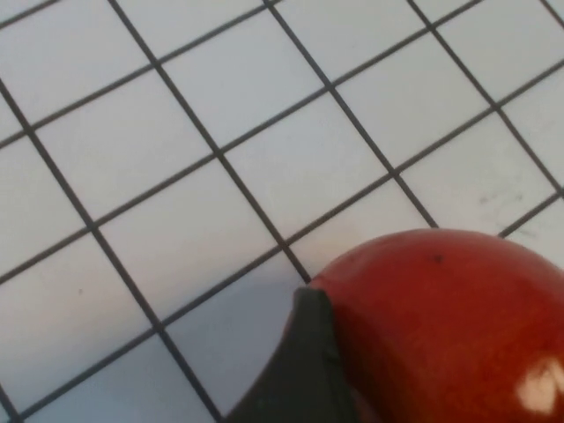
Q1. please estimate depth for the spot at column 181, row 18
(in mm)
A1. 209 millimeters

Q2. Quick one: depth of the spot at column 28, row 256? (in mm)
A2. 182 millimeters

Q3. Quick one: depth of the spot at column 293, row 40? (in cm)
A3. 21 centimeters

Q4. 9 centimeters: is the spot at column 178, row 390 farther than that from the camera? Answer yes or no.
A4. yes

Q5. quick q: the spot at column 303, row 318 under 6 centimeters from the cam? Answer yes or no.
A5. no

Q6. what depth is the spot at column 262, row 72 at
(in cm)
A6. 21 centimeters

